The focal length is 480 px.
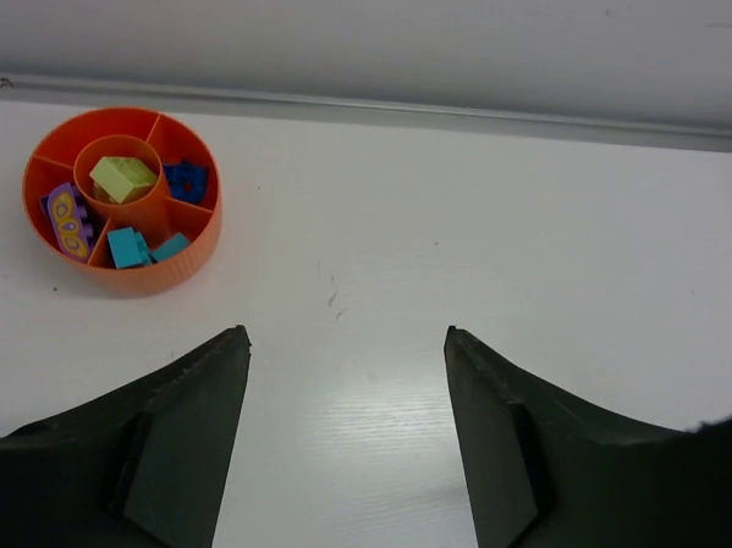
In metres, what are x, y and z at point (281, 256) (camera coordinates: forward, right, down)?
(0.500, -0.088, -0.018)

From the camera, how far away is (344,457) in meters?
0.452

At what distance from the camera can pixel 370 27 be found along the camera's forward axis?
0.514 metres

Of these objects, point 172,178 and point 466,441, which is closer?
point 466,441

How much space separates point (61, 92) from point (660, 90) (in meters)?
0.757

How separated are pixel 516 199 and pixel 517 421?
0.552 m

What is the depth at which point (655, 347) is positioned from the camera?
1.889ft

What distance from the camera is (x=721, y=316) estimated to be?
0.616 metres

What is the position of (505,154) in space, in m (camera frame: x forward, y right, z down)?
(0.614, 0.178, -0.153)

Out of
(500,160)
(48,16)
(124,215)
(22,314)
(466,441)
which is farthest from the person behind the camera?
(500,160)

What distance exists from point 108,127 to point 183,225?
0.353 ft

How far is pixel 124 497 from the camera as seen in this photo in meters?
0.076

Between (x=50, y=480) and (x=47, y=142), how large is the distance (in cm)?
41.4

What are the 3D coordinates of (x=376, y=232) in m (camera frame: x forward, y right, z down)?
(0.535, 0.012, -0.046)

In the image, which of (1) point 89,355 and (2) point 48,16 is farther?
(2) point 48,16

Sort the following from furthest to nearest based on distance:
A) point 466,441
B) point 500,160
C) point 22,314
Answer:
point 500,160 > point 22,314 > point 466,441

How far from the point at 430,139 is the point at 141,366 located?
412mm

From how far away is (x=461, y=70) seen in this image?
588 millimetres

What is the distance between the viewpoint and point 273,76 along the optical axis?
56.8 cm

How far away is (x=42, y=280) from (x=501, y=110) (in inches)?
22.76

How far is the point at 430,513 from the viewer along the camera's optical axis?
454mm

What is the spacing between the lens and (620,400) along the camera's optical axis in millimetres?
541

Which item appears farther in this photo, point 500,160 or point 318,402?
point 500,160
